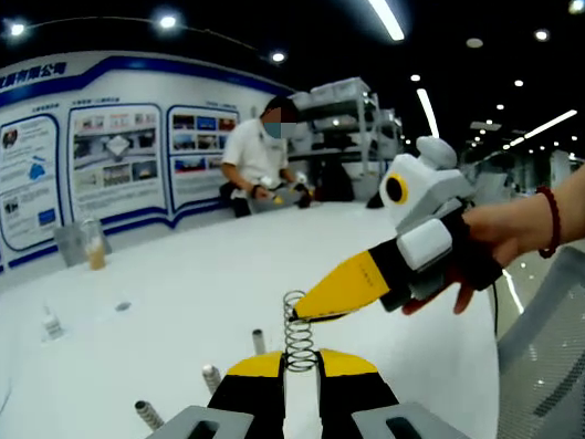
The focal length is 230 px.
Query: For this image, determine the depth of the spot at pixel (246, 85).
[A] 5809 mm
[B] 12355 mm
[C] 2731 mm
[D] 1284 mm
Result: C
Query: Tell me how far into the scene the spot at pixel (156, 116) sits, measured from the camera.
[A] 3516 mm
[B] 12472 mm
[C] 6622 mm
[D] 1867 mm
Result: D
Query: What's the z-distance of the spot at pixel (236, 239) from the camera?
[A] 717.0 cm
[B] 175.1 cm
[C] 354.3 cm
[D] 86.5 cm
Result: D
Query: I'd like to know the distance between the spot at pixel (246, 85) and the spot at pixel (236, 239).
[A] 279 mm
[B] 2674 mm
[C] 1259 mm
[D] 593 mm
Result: B
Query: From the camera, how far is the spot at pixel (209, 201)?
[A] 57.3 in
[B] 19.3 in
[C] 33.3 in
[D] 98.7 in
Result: D
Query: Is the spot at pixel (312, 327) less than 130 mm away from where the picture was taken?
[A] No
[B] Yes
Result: A
